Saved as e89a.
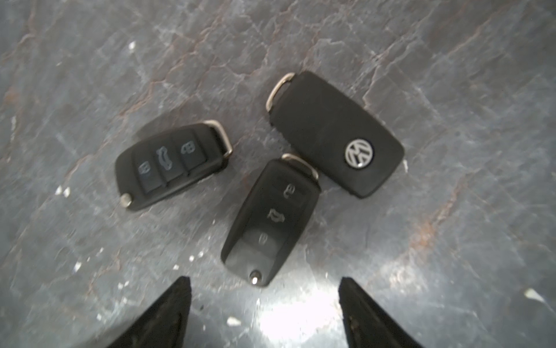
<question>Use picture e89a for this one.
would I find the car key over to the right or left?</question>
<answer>Left</answer>
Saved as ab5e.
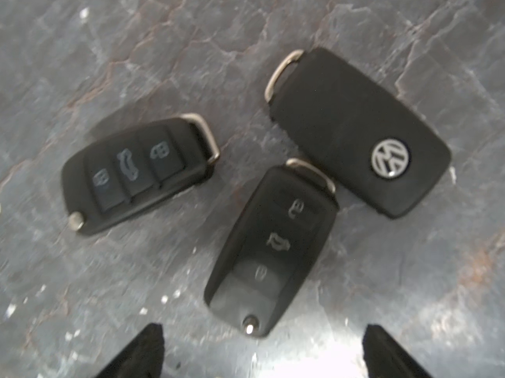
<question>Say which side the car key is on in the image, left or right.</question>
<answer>Left</answer>
